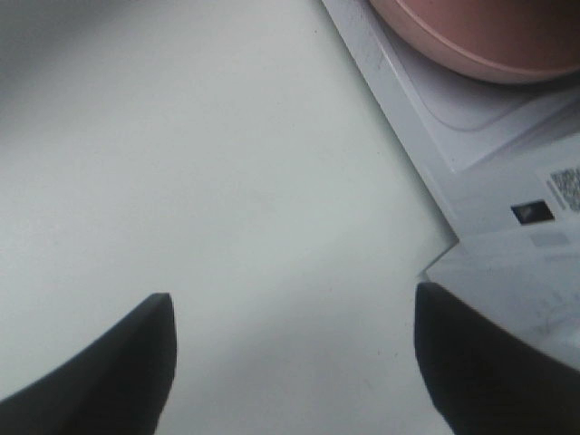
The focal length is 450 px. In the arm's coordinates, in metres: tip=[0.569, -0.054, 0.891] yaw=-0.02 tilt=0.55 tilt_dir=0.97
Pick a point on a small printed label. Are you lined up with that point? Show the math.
Small printed label: pixel (565, 186)
Spot straight below the gripper: (199, 276)
Error right in the picture ~ 0.114 m
Error up in the picture ~ 0.042 m
Picture right, in the arm's axes = (cos(yaw), sin(yaw)) = (cos(-0.02), sin(-0.02)) = (1.000, -0.020)
Picture up, in the arm's axes = (-sin(yaw), cos(yaw)) = (0.020, 1.000)
Move = error right * picture right + error up * picture up = 0.114 * (1.000, -0.020) + 0.042 * (0.020, 1.000) = (0.115, 0.040) m
Goal = tip + move = (0.569, -0.054) + (0.115, 0.040) = (0.684, -0.014) m
Length of the move = sqrt(0.115**2 + 0.040**2) = 0.122 m
Lined up (within 0.02 m)? 0.122 >= 0.02, so no
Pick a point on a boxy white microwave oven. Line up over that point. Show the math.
Boxy white microwave oven: pixel (426, 117)
Spot straight below the gripper: (199, 276)
Error right in the picture ~ 0.121 m
Error up in the picture ~ 0.093 m
Picture right, in the arm's axes = (cos(yaw), sin(yaw)) = (cos(-0.02), sin(-0.02)) = (1.000, -0.020)
Picture up, in the arm's axes = (-sin(yaw), cos(yaw)) = (0.020, 1.000)
Move = error right * picture right + error up * picture up = 0.121 * (1.000, -0.020) + 0.093 * (0.020, 1.000) = (0.123, 0.091) m
Goal = tip + move = (0.569, -0.054) + (0.123, 0.091) = (0.692, 0.037) m
Length of the move = sqrt(0.123**2 + 0.091**2) = 0.153 m
Lined up to begin with (within 0.02 m)? 0.153 >= 0.02, so no
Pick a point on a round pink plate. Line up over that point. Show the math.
Round pink plate: pixel (471, 37)
Spot straight below the gripper: (199, 276)
Error right in the picture ~ 0.147 m
Error up in the picture ~ 0.142 m
Picture right, in the arm's axes = (cos(yaw), sin(yaw)) = (cos(-0.02), sin(-0.02)) = (1.000, -0.020)
Picture up, in the arm's axes = (-sin(yaw), cos(yaw)) = (0.020, 1.000)
Move = error right * picture right + error up * picture up = 0.147 * (1.000, -0.020) + 0.142 * (0.020, 1.000) = (0.150, 0.139) m
Goal = tip + move = (0.569, -0.054) + (0.150, 0.139) = (0.719, 0.085) m
Length of the move = sqrt(0.150**2 + 0.139**2) = 0.205 m
Lined up to begin with (within 0.02 m)? 0.205 >= 0.02, so no
